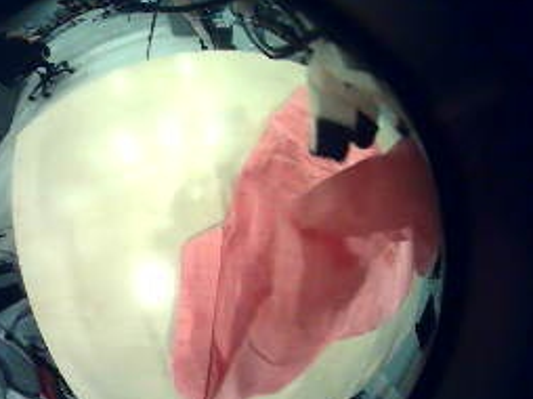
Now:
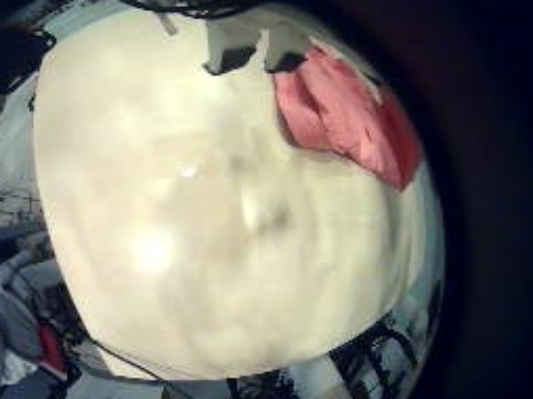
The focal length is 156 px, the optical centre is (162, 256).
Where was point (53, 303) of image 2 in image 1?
hidden
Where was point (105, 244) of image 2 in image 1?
[98, 388]
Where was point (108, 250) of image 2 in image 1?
[100, 391]
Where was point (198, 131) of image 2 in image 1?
[165, 350]
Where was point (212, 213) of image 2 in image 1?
[173, 395]
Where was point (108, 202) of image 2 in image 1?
[96, 370]
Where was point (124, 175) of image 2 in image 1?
[107, 361]
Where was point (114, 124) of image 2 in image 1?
[92, 320]
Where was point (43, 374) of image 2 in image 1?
out of view
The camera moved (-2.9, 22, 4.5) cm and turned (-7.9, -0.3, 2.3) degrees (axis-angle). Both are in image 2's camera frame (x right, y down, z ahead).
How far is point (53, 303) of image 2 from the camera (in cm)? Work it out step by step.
In image 1: hidden, so can't triangulate
Depth by eye ≈ 129.5 cm
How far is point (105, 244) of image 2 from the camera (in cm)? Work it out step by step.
In image 1: (98, 388)
Lens distortion: too large to triangulate
Depth by eye ≈ 19.6 cm
